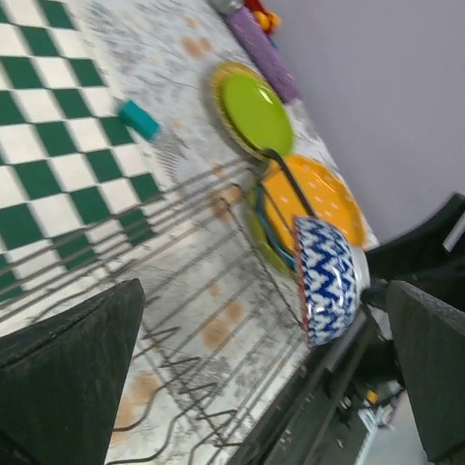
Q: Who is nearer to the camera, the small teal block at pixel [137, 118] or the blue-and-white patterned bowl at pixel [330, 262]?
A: blue-and-white patterned bowl
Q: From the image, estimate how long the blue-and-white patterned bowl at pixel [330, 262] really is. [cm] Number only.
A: 9.1
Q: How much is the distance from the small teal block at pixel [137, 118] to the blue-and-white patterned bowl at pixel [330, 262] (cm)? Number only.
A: 30.3
